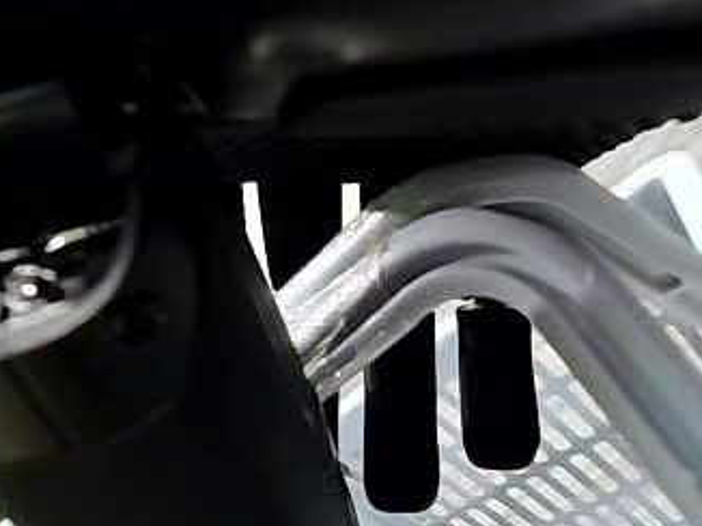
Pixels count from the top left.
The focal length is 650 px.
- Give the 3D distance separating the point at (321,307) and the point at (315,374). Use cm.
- The distance is about 1.0 cm.
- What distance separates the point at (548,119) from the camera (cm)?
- Roughly 7.0 cm.
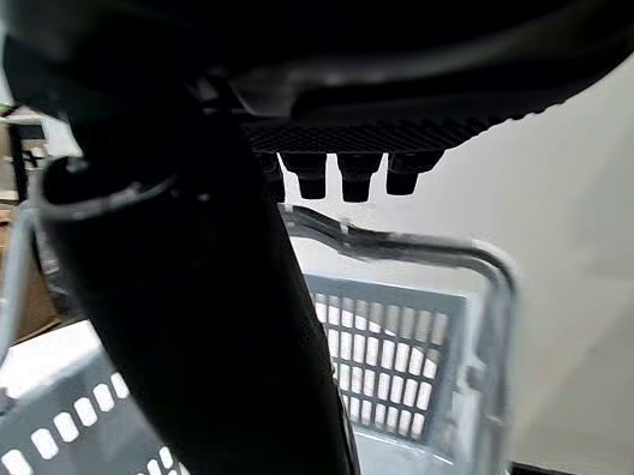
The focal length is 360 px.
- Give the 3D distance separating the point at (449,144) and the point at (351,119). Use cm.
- The distance is about 2.7 cm.
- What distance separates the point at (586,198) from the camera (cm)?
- Roughly 50.4 cm.
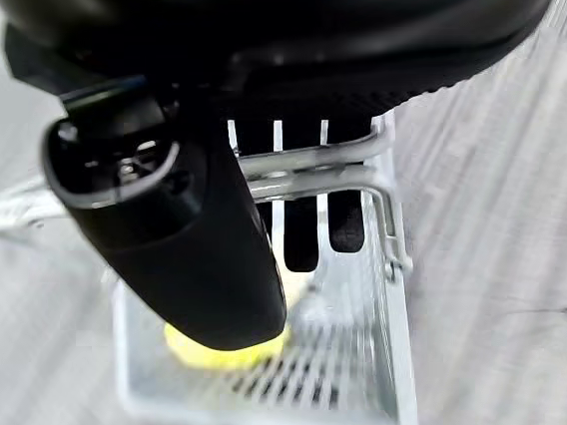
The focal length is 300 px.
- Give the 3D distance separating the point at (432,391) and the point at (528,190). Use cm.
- The distance is about 42.7 cm.
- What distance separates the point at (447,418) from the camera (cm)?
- Roughly 51.2 cm.
